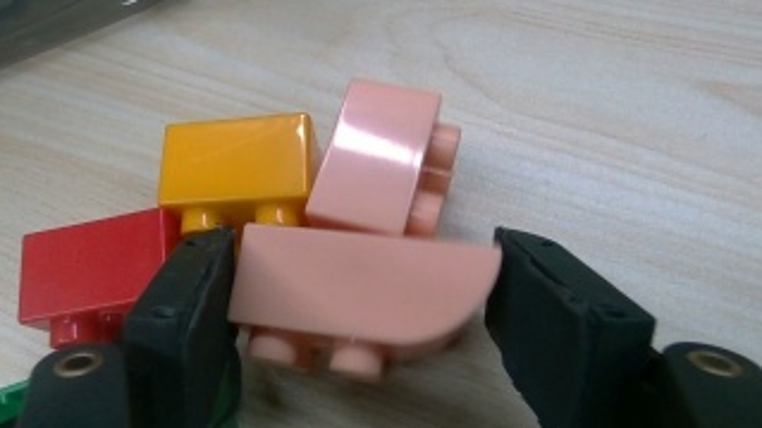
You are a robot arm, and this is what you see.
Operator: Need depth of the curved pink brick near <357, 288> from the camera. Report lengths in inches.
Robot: The depth is 3.2 inches.
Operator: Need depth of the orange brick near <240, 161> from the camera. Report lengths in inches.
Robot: The depth is 4.2 inches.
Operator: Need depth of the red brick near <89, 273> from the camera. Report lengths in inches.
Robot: The depth is 4.1 inches.
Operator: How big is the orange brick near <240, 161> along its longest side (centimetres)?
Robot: Maybe 3.2 centimetres.
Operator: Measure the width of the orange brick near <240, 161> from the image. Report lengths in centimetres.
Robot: 2.2 centimetres
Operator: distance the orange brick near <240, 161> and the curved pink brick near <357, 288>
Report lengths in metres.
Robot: Roughly 0.041 metres in a straight line.
